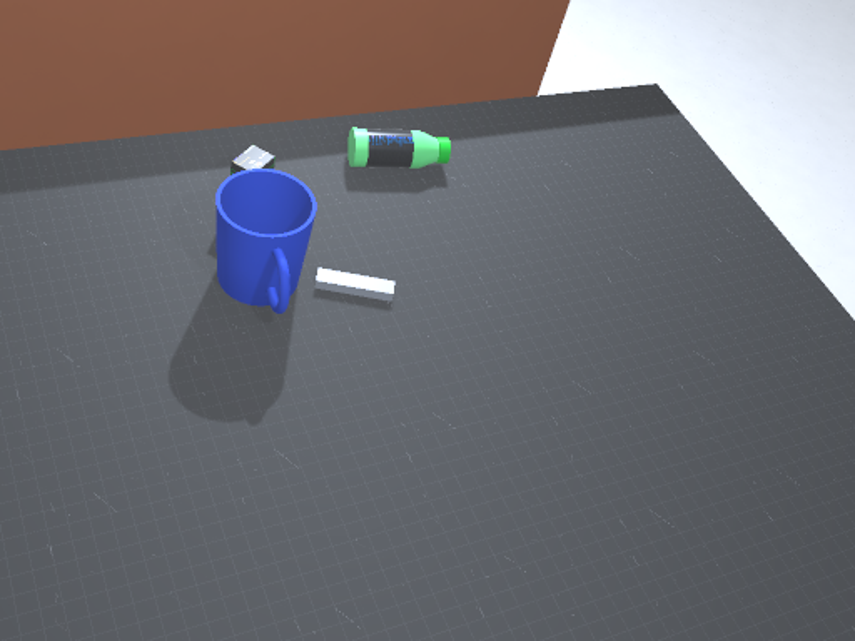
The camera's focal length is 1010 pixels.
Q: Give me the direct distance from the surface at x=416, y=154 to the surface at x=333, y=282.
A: 9 inches.
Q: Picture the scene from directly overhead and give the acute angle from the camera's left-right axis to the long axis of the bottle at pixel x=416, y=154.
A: 11 deg.
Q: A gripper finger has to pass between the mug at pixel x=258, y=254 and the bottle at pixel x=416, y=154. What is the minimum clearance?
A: 6 inches.
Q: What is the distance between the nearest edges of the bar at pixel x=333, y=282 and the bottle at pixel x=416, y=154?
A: 7 inches.
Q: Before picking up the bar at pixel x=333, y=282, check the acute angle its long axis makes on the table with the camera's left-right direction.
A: 3 deg.
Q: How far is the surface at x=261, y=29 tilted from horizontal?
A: 90 deg.
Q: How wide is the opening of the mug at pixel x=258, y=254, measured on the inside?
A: 3 inches.
